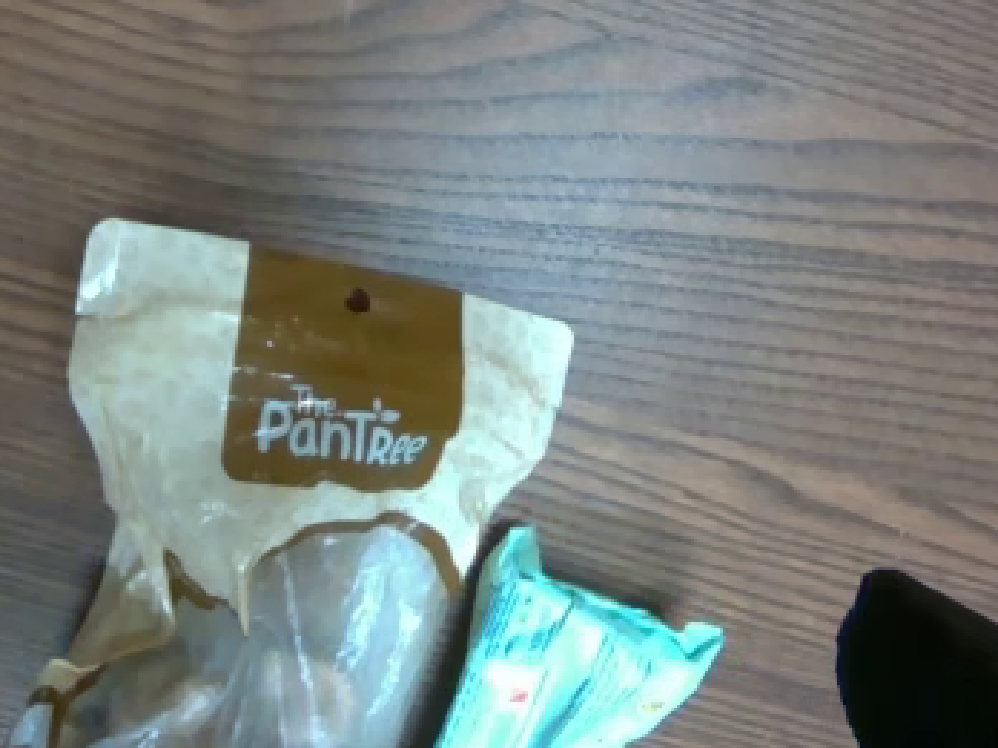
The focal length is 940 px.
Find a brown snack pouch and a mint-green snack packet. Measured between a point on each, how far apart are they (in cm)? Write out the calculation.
Brown snack pouch: at (316, 399), depth ≈ 25.4 cm
Mint-green snack packet: at (583, 669), depth ≈ 27.4 cm
Difference in the image plane ≈ 11.3 cm
Depth difference = 27.4 - 25.4 = 2.0 cm
Straight-line distance = sqrt(difference in the image plane^2 + depth difference^2) = sqrt(11.3^2 + 2.0^2) = 11.5 cm
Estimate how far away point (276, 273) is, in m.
0.26
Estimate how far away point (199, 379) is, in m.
0.25
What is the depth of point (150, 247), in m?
0.26
